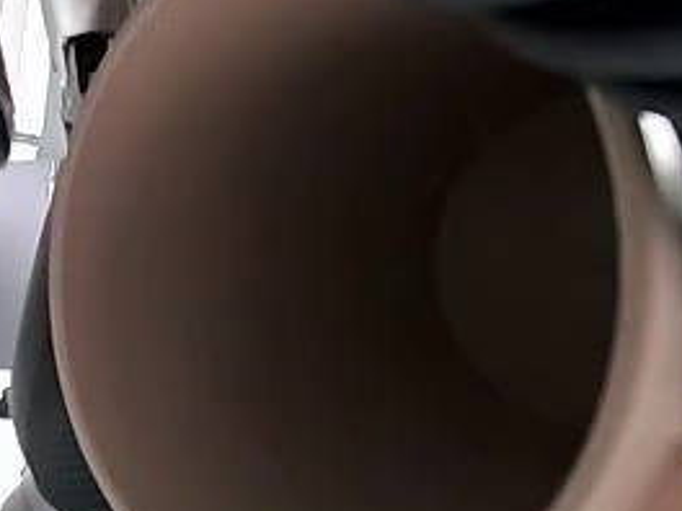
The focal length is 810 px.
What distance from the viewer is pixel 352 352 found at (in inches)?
5.72

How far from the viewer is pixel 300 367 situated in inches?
5.40

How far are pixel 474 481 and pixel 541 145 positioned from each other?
0.058m

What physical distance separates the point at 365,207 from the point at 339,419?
3.8 cm

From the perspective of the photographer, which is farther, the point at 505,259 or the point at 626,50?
the point at 505,259

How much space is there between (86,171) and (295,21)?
34 millimetres

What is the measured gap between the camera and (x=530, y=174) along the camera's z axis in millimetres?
150

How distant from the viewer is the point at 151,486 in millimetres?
106

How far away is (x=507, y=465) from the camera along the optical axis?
13.4 centimetres

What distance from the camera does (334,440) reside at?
13.2 centimetres

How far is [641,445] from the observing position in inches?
3.32

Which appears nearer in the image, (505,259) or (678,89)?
(678,89)

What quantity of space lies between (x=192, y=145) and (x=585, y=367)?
7.7cm

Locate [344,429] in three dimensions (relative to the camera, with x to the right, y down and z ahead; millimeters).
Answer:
(0, 29, 135)

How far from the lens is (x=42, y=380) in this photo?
0.543 feet

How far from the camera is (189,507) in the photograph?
0.108 meters

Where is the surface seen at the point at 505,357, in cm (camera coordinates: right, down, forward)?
(2.9, 1.9, 15.5)

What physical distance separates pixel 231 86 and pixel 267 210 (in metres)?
0.027

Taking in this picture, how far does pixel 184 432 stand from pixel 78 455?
6.2 cm

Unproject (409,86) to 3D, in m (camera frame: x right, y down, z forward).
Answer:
(0.010, -0.026, 0.130)
